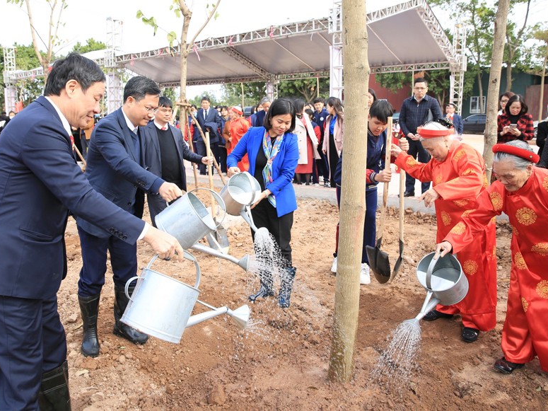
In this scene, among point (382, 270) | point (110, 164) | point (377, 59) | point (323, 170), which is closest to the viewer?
point (110, 164)

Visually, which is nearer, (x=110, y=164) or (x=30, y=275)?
(x=30, y=275)

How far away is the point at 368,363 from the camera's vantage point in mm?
2911

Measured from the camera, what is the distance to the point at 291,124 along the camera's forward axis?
3.40 m

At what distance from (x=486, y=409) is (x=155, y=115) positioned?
334 centimetres

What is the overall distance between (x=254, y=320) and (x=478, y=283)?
163cm

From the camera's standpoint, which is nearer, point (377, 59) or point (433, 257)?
point (433, 257)

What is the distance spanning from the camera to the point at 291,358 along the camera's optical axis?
9.87 feet

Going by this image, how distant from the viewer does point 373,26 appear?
530 inches

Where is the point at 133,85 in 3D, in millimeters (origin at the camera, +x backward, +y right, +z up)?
(-2771, -848, 727)

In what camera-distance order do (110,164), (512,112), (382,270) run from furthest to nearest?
1. (512,112)
2. (382,270)
3. (110,164)

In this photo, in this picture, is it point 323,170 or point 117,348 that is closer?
point 117,348

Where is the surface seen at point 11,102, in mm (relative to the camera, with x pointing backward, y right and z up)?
(-22588, -12979, 5107)

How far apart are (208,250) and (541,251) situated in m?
1.90

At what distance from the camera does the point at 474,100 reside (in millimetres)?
31217

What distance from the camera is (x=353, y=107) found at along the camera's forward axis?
2.25m

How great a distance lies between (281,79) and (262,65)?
4.82ft

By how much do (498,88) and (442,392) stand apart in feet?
9.56

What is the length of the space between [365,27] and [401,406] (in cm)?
198

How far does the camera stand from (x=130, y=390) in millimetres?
2650

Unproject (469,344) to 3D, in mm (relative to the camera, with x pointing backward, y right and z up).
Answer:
(-3198, 1357, -961)

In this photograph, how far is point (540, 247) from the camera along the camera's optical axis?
266 centimetres

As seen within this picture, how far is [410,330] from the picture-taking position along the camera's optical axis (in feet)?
9.28
